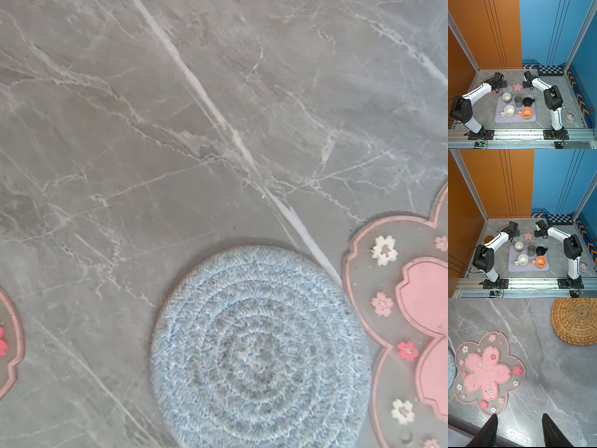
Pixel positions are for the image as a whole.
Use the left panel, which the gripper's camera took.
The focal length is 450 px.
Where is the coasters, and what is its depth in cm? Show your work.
Position in the image: (257, 366)
Opposite edges: (150, 348), (369, 383)
Span in pixels = √((369 - 150)² + (383 - 348)²) = 222 px
Physical span ≈ 10.8 cm
Depth = focal length · physical span / span in pixels = 450 · 10.8 / 222 = 21.9 cm
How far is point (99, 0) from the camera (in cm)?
24.0
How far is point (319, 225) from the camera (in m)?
0.23
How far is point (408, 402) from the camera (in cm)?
22.3
